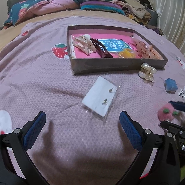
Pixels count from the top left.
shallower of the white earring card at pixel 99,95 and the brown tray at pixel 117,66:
white earring card
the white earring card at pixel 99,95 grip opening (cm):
4.0
